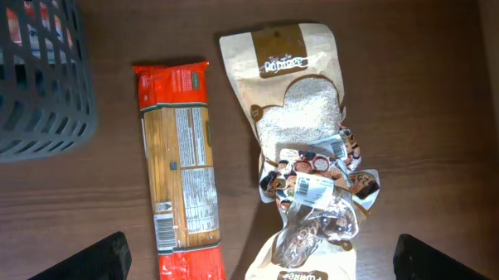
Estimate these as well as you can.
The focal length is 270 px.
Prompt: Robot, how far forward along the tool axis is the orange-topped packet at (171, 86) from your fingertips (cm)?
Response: 27.0

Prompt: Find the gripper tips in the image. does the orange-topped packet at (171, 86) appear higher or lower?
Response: higher

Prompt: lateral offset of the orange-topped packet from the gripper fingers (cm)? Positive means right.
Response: -11.7

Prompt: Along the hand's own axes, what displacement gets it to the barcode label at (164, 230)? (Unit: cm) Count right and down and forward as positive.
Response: (-12.2, 15.8, 18.6)

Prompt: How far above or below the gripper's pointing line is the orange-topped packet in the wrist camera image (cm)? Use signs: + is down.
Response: -0.1

